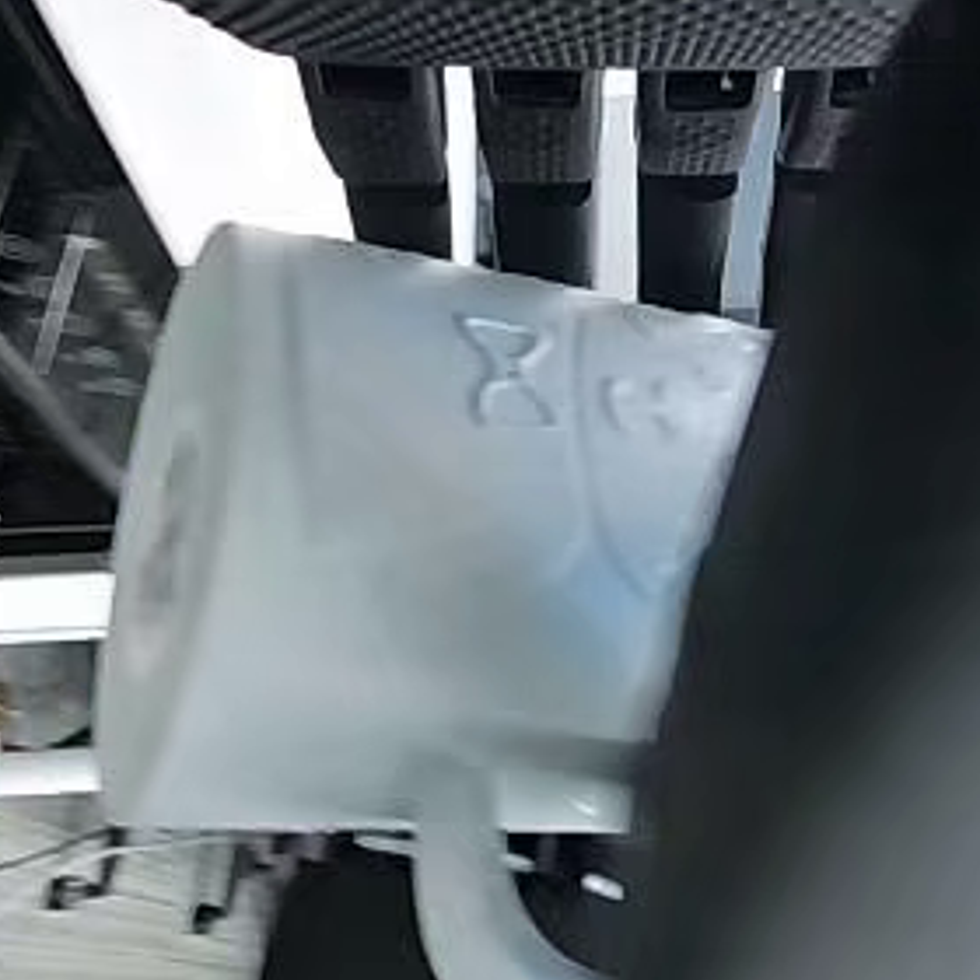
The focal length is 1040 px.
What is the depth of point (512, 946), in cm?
9.3
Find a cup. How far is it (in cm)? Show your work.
Pixel: (411, 568)
Endpoints: (360, 828), (475, 269)
Size in the image = sqrt((475 - 360)**2 + (828 - 269)**2) = 571 px
Actual size ~ 5.8 cm
Distance from the camera = focal length * actual size / size in the image = 1040 * 5.8 / 571 = 10.6 cm
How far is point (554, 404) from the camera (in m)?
0.108
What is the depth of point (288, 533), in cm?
9.4
